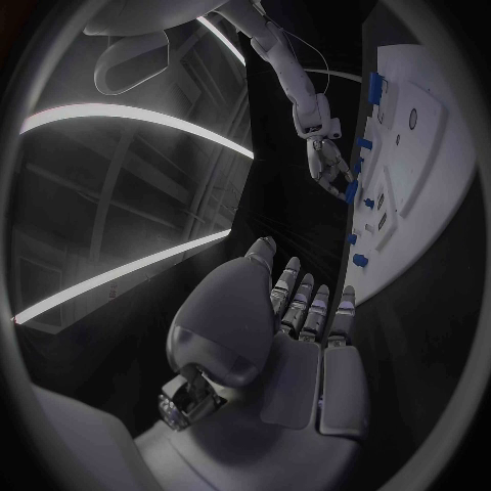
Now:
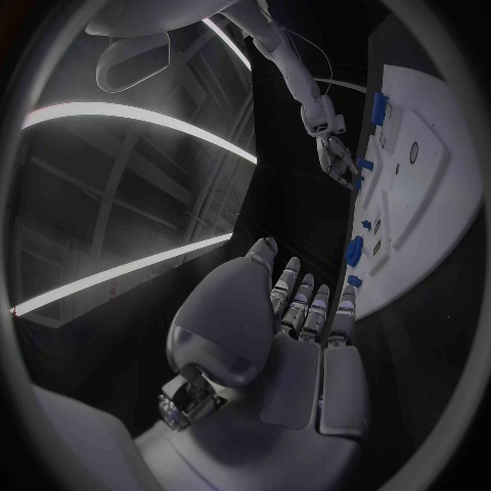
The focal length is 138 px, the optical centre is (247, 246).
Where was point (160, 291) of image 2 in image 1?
[159, 289]
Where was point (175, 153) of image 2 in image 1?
[171, 152]
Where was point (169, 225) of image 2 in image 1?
[167, 224]
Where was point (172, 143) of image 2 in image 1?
[168, 141]
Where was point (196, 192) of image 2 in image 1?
[194, 190]
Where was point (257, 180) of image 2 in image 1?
[254, 175]
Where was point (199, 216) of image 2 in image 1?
[197, 214]
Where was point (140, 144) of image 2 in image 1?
[135, 144]
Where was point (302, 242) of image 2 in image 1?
[301, 234]
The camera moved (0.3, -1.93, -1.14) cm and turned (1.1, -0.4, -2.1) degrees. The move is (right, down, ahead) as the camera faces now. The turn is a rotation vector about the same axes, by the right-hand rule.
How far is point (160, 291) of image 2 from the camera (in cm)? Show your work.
Match in image 1: (159, 289)
Lens distortion: too large to triangulate
Depth by eye ≈ 85.9 cm
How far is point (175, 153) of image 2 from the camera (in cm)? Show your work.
Match in image 1: (171, 152)
Lens distortion: too large to triangulate
Depth by eye ≈ 191.3 cm
